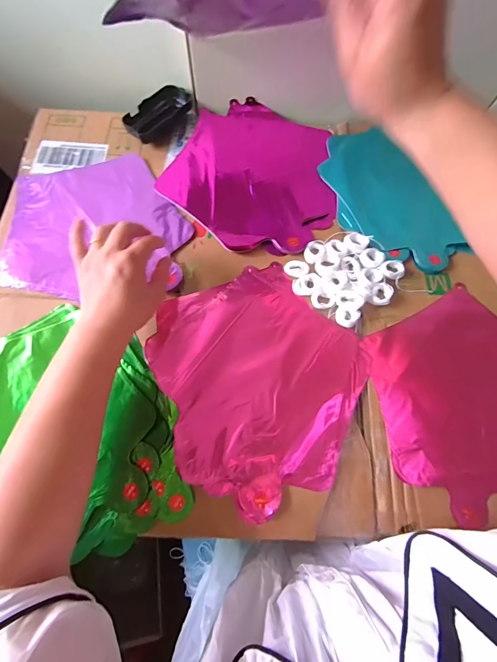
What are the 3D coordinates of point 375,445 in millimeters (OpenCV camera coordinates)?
(144, 130, 359)

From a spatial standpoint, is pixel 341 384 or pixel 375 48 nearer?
pixel 375 48

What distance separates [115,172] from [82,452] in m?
0.383

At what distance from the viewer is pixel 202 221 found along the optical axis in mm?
431

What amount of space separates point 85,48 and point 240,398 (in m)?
0.660

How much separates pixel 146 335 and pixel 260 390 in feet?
0.492

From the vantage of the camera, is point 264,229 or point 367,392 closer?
point 367,392

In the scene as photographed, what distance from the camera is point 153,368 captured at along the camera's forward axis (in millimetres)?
363

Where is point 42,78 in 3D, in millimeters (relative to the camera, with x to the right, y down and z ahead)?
(-370, -453, 567)

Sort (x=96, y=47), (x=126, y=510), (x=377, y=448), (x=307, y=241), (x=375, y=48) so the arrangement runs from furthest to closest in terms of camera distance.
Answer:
(x=96, y=47) → (x=307, y=241) → (x=377, y=448) → (x=126, y=510) → (x=375, y=48)

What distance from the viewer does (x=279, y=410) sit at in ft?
1.169

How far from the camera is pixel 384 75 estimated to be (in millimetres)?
219

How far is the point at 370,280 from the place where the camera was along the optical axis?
40.7cm

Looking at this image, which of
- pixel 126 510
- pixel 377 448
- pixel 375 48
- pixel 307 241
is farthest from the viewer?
pixel 307 241

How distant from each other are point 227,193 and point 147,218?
0.384ft

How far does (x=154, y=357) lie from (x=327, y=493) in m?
0.243

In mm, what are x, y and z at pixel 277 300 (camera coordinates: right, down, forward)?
(36, -38, 393)

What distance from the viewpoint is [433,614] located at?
0.654 ft

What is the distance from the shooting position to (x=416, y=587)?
0.708 feet

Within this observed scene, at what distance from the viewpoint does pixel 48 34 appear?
0.530 m

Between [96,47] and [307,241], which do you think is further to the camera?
[96,47]

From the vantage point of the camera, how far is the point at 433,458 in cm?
35.8

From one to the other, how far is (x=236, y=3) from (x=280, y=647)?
0.587 meters
